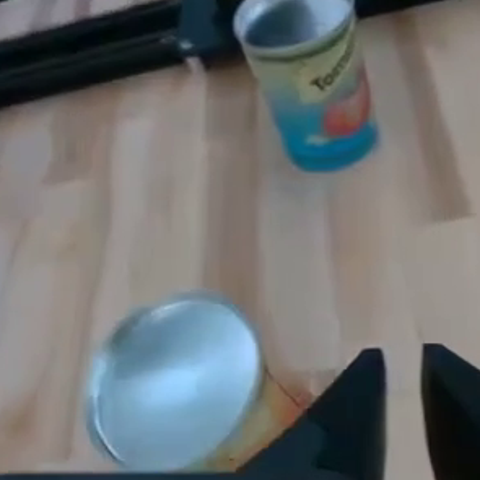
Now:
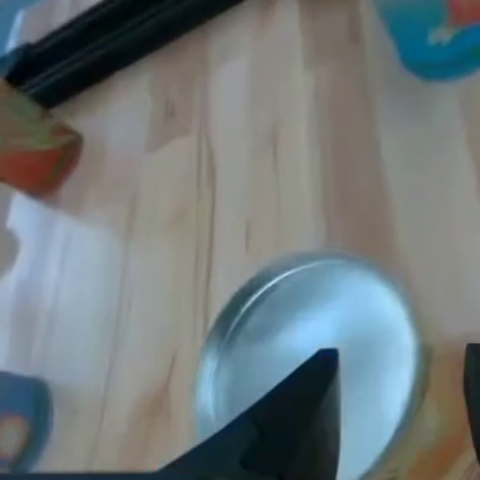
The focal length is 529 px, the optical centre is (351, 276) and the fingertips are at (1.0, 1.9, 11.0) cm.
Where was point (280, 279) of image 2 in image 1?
[164, 310]
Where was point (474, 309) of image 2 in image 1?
[317, 353]
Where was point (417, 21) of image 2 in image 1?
[299, 126]
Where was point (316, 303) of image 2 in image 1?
[190, 332]
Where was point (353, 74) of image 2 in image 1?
[247, 152]
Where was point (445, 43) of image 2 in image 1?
[319, 145]
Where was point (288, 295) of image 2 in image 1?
[170, 324]
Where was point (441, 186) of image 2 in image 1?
[303, 256]
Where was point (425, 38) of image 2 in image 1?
[304, 139]
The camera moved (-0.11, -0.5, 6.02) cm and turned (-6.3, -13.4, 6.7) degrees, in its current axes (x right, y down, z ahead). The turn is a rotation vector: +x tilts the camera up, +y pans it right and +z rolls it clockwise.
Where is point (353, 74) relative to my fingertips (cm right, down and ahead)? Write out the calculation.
In image 1: (247, 152)
Lens distortion: small, but the point shifts too little to triangulate reliably
Depth ≈ 30.5 cm
Right of the camera ≈ 0.1 cm
Down from the camera ≈ -11.8 cm
From the fingertips = (right, down, depth) - fingertips = (0.1, -11.8, 30.5) - (1.0, 1.9, 11.0) = (-0.9, -13.7, 19.5) cm
Between the fingers? no
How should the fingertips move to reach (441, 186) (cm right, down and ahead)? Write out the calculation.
In image 1: (303, 256)
Lens distortion: small
Without the rotation = (303, 256) rotated by (6.3, 13.4, -6.7) degrees = (422, 195)
Parallax in x = 422 - 441 = -19 px
Pixels from centre = 422 - 351 = 71 px
Depth = (focal length × move right - pixels from centre × move ahead) / parallax = (529 × (-0.11) - 71 × 6.02) / (-19) = (-58.19 - 427.42) / (-19) = -485.61 / (-19) = 25.6 cm
Right of the camera = (x - centre x) × depth / focal length = (441 - 351) × 25.6 / 529 = 4.4 cm
Down from the camera = (y - centre y) × depth / focal length = (186 - 276) × 25.6 / 529 = -4.4 cm
From the fingertips = (right, down, depth) - fingertips = (4.4, -4.4, 25.6) - (1.0, 1.9, 11.0) = (3.4, -6.3, 14.6) cm
Between the fingers? no
